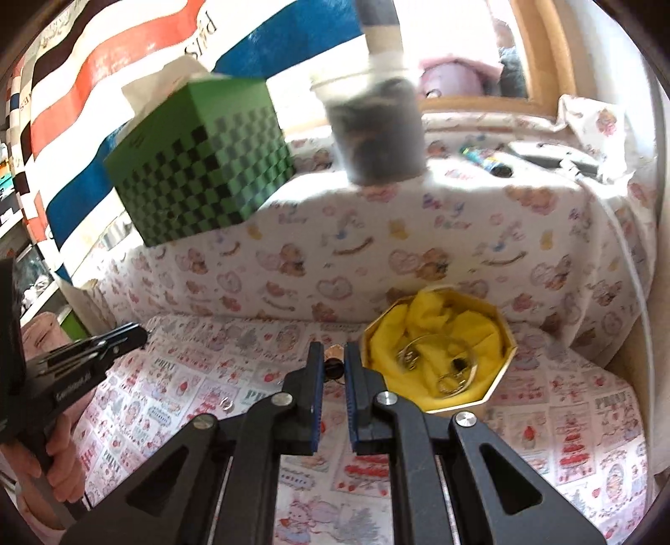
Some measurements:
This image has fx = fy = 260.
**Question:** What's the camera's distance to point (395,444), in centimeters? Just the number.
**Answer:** 6.1

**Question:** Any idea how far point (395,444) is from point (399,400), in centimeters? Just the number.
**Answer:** 1.8

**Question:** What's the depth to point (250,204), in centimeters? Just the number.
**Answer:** 20.9

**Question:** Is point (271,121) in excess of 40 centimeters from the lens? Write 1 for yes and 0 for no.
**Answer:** 0

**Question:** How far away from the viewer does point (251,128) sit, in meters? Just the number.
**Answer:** 0.203

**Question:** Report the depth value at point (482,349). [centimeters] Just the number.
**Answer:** 17.2

